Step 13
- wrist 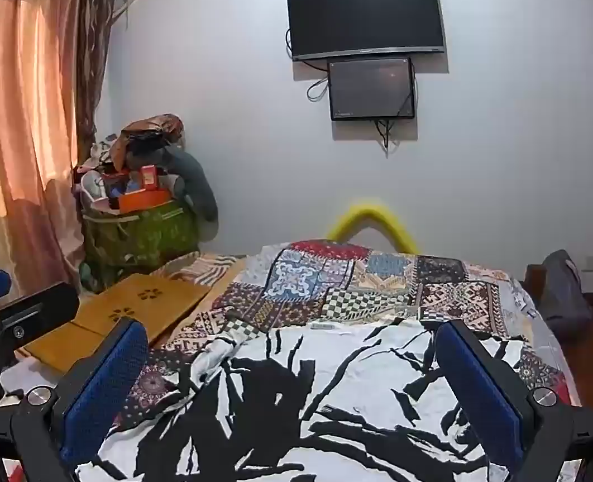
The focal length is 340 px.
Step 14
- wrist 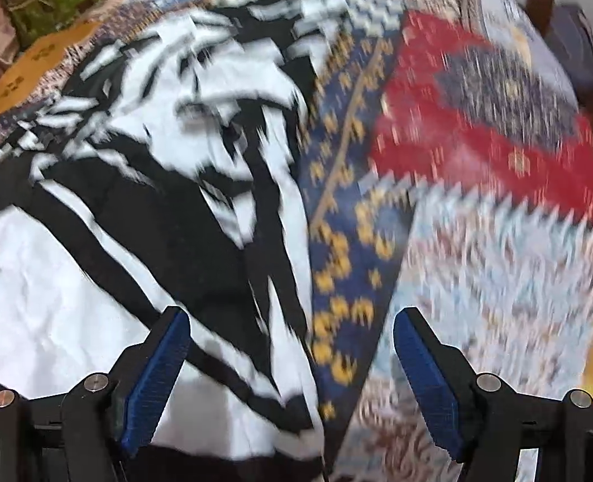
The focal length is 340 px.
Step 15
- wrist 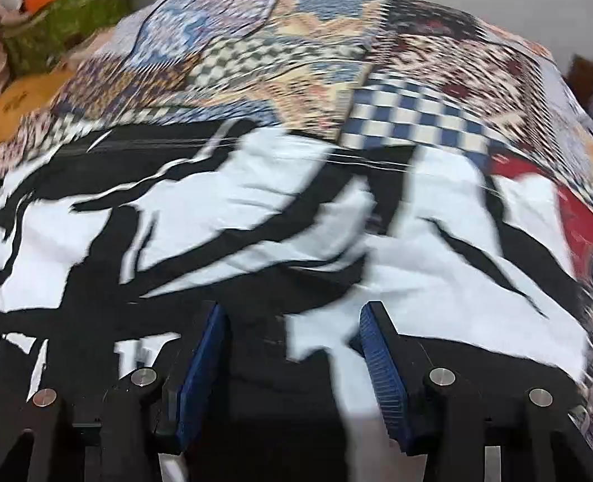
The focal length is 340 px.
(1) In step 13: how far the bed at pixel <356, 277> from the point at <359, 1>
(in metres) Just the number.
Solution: 1.27
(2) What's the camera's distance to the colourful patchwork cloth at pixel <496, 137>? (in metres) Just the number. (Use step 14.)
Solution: 0.18
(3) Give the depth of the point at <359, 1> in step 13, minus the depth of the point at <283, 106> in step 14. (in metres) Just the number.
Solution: 1.10
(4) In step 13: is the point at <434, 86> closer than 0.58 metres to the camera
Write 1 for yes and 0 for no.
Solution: 0
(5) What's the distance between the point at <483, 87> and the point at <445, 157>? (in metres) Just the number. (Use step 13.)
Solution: 0.40
